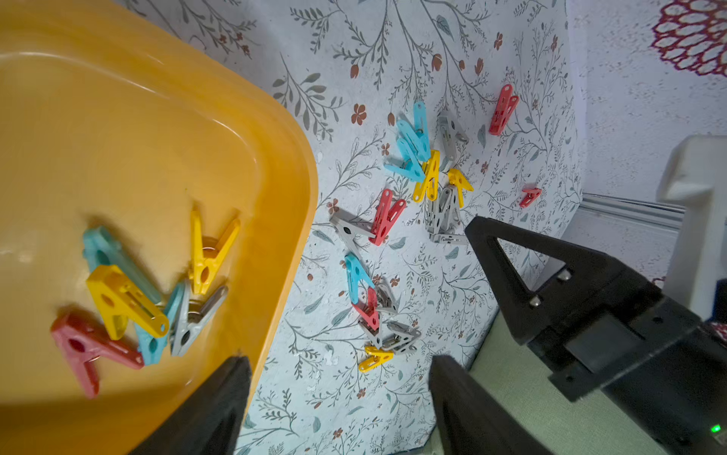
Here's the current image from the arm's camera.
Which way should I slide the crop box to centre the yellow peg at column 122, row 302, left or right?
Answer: left
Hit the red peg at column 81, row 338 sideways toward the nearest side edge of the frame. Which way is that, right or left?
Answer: left
